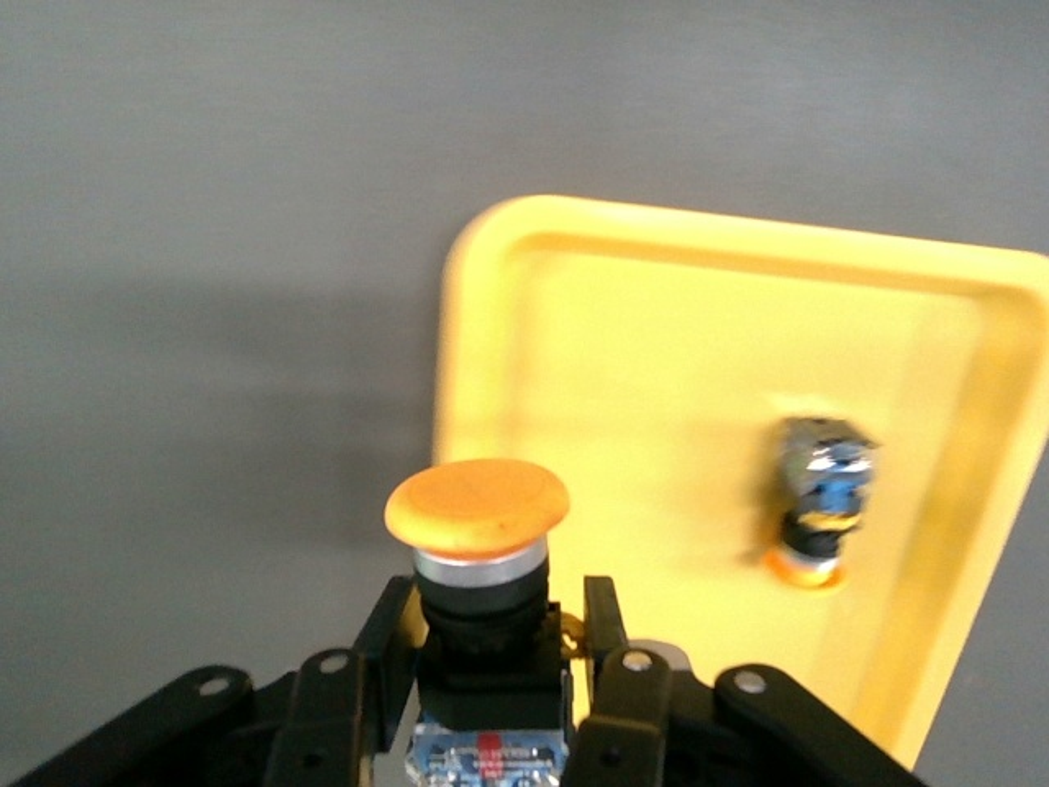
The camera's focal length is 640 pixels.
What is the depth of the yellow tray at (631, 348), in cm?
29.6
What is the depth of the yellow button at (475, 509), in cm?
14.4
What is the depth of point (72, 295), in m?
0.29
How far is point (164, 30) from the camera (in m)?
0.26
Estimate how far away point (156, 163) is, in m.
0.27
